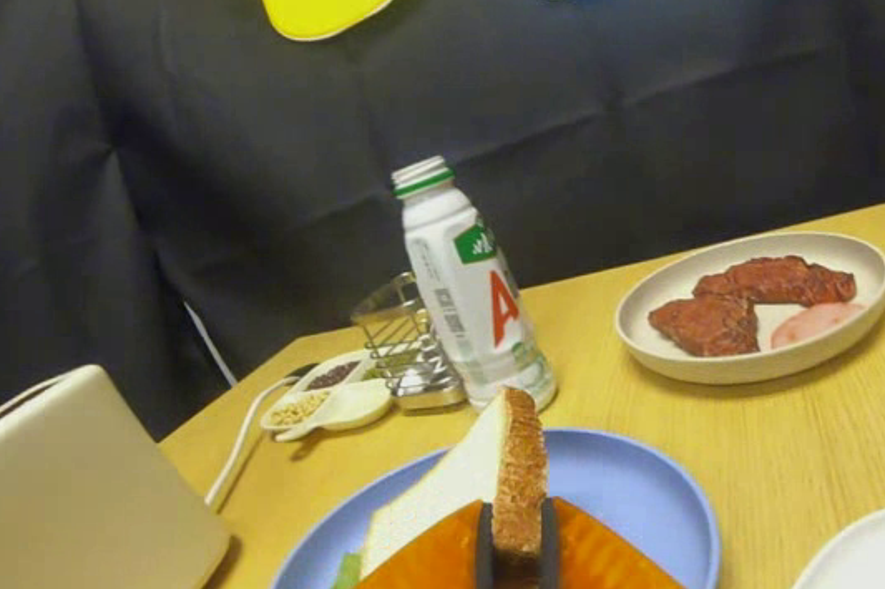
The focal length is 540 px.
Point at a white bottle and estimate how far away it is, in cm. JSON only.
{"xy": [455, 259], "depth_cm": 33.5}
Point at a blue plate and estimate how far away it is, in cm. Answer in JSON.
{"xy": [610, 472], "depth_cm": 25.3}
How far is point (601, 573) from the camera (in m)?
0.098
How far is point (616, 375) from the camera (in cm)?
38.7
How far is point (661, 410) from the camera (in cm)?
32.5
